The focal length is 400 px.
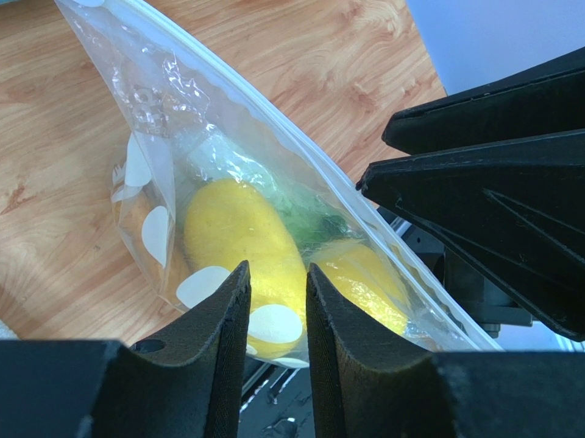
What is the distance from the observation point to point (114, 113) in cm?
30.2

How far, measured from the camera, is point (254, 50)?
0.382 meters

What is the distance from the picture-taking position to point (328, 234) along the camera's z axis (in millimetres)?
165

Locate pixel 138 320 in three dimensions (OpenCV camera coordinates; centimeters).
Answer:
(-12.0, 7.9, 30.1)

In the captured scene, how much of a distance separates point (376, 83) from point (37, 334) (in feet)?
1.401

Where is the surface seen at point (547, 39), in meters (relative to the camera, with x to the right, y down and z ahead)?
(0.316, -0.223, 0.497)

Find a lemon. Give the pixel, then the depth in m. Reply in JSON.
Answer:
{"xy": [233, 228], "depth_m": 0.186}

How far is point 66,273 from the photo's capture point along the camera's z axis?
0.275 m

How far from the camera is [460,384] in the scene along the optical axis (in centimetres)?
3.2

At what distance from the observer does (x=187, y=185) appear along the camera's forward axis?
18.0 cm

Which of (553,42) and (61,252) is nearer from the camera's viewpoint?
(61,252)

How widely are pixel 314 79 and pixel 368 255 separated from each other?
1.003 feet

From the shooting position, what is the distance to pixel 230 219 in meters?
0.186

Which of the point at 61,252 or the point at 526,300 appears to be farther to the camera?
the point at 61,252

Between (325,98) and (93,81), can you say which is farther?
(325,98)

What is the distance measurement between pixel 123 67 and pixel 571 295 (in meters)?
0.166

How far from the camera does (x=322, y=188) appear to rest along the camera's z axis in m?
0.145

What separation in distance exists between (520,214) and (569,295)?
3.4 centimetres
